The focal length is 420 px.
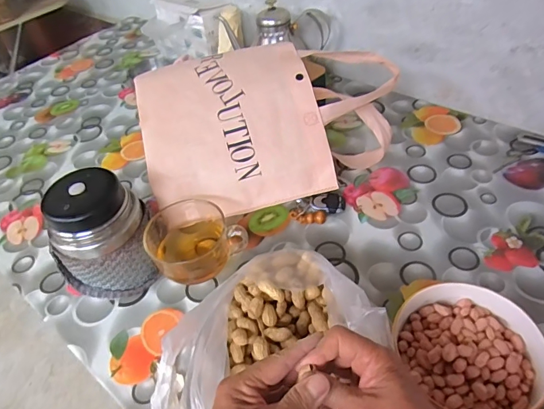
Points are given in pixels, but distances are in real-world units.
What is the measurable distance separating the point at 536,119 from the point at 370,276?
384mm

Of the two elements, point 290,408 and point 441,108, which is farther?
point 441,108

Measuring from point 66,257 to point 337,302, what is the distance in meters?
0.323

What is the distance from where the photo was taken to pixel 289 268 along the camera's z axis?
0.489 m

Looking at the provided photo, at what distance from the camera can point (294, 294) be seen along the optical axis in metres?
0.474

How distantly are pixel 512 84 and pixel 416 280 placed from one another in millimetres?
362

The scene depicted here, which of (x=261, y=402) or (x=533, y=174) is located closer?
(x=261, y=402)

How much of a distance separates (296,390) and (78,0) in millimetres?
1322

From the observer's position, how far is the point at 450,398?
0.376 meters

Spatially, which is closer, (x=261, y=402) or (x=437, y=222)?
(x=261, y=402)

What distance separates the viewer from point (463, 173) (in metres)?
0.628

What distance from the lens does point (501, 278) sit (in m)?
0.506

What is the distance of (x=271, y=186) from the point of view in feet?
1.925

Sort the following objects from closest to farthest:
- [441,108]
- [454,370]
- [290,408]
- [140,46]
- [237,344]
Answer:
[290,408] → [454,370] → [237,344] → [441,108] → [140,46]

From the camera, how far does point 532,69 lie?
2.010 feet

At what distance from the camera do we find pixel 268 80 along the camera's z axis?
594 mm

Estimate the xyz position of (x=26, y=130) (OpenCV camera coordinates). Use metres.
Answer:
(-0.500, -0.151, 0.846)

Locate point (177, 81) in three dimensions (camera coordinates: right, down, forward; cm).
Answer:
(-14.4, -18.5, 62.8)

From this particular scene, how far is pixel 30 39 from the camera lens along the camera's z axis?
1735mm

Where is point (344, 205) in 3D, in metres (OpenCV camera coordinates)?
(0.105, 0.002, 0.608)

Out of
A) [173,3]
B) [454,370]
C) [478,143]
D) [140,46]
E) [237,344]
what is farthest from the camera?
[140,46]

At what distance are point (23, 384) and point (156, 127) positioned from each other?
0.699 m

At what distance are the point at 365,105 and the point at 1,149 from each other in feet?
2.286
